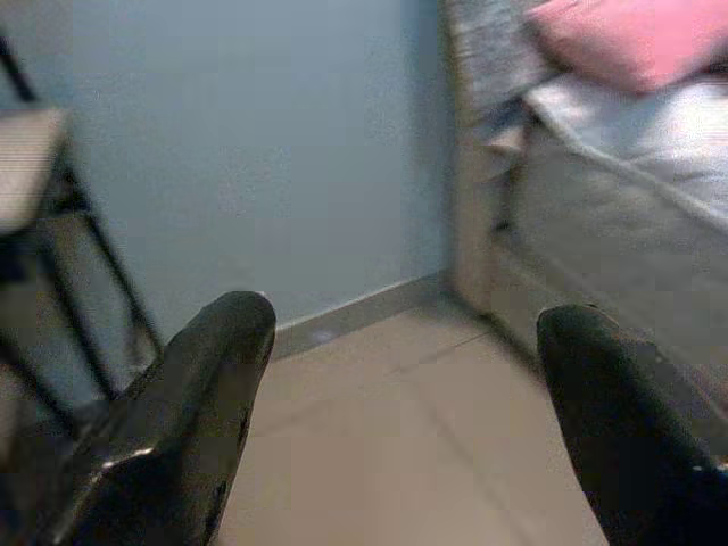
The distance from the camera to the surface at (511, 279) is 860mm.
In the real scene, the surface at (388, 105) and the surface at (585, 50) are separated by 375mm, point to point.
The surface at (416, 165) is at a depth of 971mm.
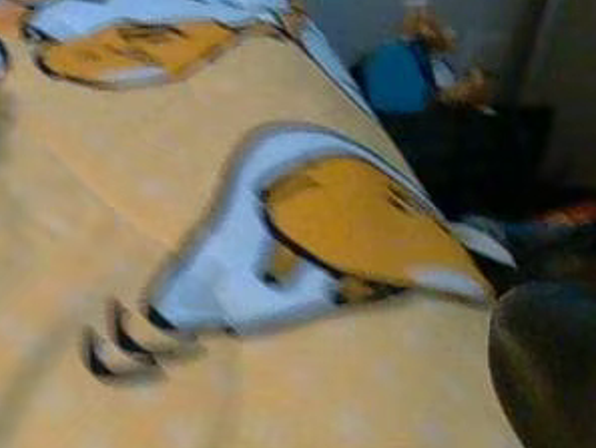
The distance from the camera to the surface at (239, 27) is 508mm.
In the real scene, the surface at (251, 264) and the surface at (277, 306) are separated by 25mm, point to point.
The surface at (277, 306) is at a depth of 289mm.
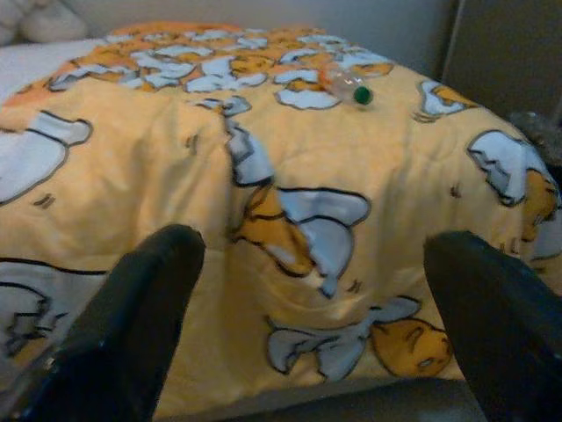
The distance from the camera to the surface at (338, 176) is 452mm.
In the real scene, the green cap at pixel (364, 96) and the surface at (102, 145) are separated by 374mm, point to point.
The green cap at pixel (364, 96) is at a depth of 539mm.
